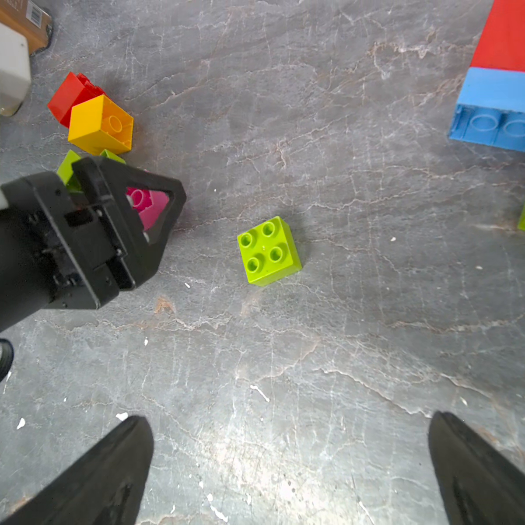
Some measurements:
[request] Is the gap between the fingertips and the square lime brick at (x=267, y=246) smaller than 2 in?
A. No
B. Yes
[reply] A.
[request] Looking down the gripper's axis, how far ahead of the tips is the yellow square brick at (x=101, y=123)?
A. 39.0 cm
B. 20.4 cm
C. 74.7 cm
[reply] B.
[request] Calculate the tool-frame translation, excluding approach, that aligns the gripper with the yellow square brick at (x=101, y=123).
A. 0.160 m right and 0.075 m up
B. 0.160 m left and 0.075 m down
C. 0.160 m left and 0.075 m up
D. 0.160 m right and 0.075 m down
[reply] C.
